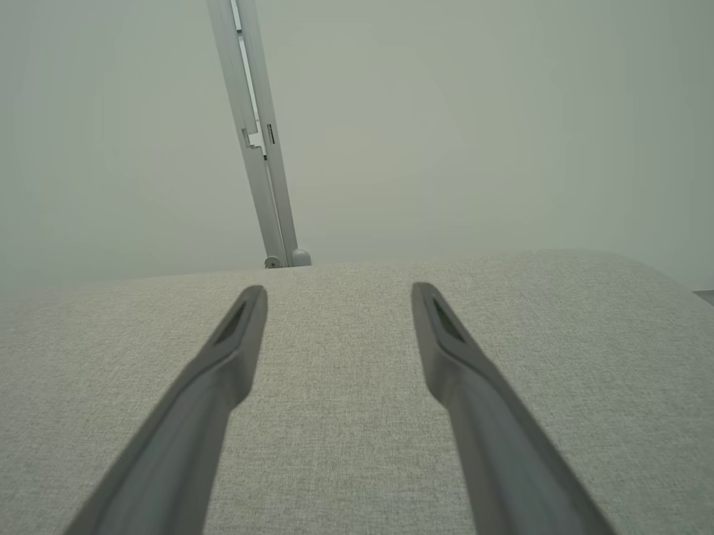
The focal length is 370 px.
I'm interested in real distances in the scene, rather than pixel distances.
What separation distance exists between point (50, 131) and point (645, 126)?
3.595 feet

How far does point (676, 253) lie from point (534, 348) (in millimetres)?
688

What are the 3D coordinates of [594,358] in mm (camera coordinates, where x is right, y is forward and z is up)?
(176, 285, -68)

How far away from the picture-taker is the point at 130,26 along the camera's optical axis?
0.578 m

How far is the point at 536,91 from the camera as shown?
2.085ft

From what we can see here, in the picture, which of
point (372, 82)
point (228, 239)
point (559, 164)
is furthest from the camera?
point (228, 239)

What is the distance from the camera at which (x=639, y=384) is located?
0.262 metres

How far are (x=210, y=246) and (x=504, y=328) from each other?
2.090ft

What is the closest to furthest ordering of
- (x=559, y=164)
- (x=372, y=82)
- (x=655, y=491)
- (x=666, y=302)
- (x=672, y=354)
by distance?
(x=655, y=491), (x=672, y=354), (x=666, y=302), (x=372, y=82), (x=559, y=164)

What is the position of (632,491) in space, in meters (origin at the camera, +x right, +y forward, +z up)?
(0.145, 0.200, -0.118)

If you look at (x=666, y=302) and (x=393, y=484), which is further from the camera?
(x=666, y=302)

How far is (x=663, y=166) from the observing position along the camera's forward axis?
0.687 meters

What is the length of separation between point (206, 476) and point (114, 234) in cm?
86.5

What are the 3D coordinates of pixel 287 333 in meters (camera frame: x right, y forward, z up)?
(-0.063, 0.330, -0.060)

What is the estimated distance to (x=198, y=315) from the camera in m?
0.367

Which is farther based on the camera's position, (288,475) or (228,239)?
(228,239)

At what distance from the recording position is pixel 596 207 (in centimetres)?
72.7

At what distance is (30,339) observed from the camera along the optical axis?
349mm

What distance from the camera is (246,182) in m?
0.706

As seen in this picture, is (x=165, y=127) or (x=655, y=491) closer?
(x=655, y=491)

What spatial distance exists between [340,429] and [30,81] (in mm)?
838

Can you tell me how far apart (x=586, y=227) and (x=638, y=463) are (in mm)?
635

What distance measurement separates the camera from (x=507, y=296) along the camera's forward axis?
1.193 ft
